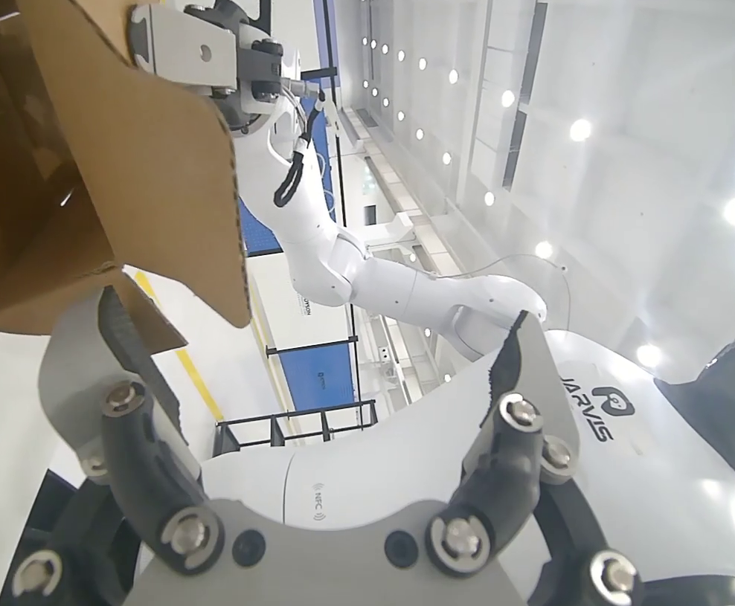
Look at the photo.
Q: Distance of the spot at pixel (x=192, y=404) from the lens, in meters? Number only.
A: 1.962
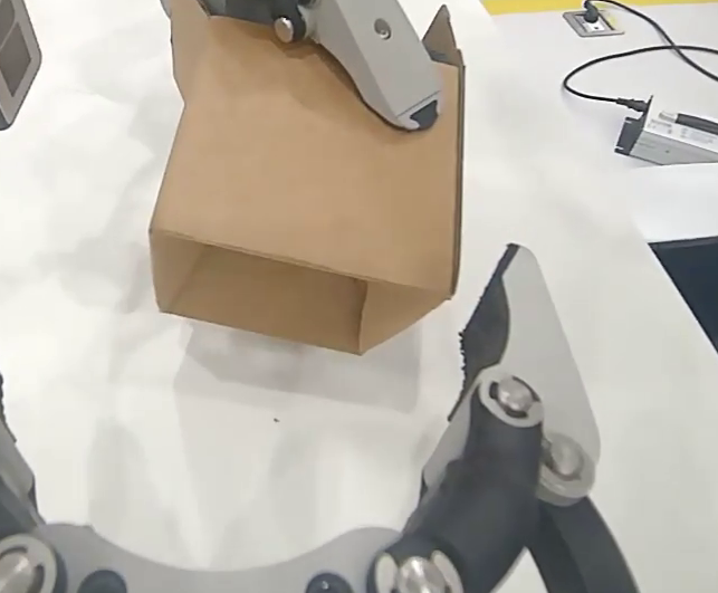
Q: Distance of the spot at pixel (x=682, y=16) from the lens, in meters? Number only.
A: 1.563
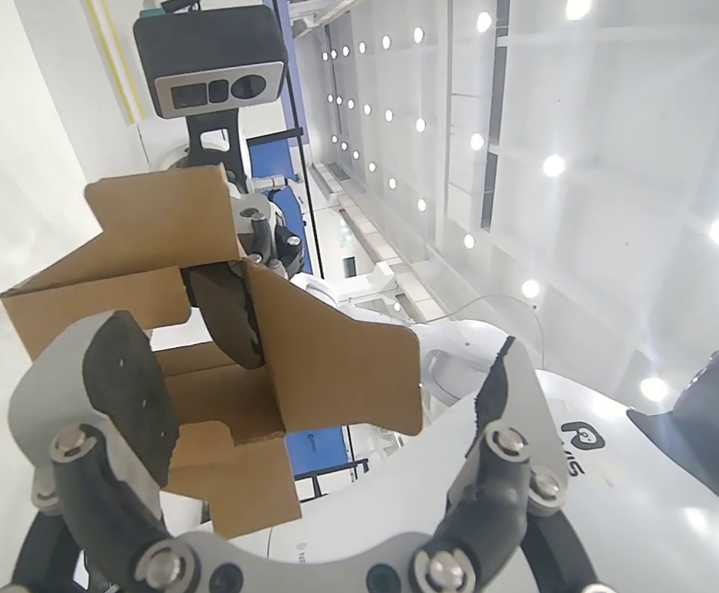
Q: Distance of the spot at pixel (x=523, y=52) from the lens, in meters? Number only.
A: 4.452
